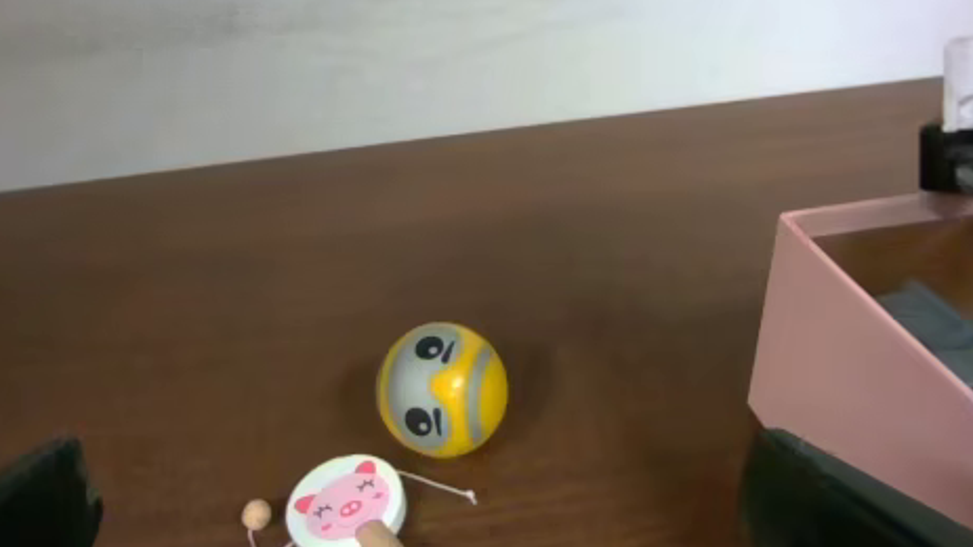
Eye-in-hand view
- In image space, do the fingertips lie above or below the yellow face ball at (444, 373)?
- Below.
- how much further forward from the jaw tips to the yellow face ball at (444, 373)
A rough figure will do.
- About 16 cm.
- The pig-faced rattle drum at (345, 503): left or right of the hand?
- Left.
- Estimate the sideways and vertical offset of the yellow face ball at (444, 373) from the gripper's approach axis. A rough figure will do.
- Right 1 cm, then down 10 cm.
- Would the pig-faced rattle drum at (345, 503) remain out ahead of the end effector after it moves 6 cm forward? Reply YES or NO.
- YES.
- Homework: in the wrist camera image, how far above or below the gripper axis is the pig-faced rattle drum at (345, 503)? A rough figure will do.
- Down 15 cm.
